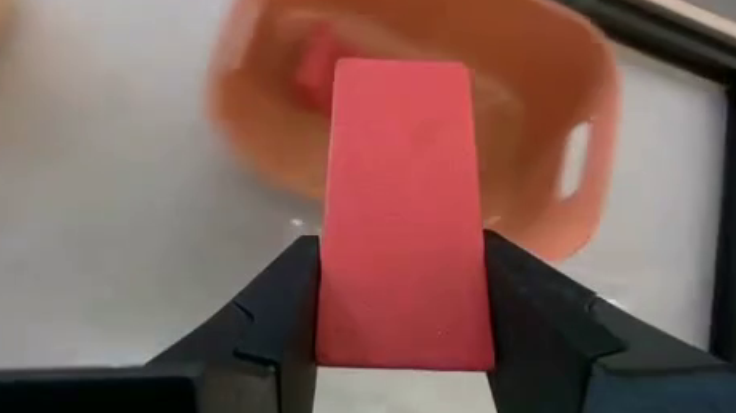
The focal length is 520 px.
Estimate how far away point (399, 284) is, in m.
0.089
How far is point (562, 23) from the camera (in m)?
0.217
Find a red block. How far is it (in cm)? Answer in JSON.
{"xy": [404, 319], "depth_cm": 8.6}
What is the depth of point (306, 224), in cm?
23.6
